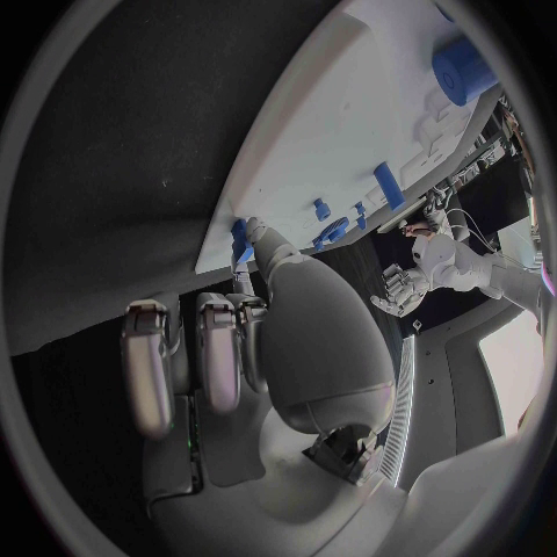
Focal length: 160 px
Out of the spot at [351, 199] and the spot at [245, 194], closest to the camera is the spot at [245, 194].
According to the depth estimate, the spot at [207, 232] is 13 centimeters from the camera.
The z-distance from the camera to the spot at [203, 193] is 10 centimeters.
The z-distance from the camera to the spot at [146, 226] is 9 centimeters.
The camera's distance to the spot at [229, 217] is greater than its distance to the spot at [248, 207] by 2 centimeters.
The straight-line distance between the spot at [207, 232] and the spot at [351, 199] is 16 centimeters.
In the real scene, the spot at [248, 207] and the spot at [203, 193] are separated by 3 centimeters, point to point.
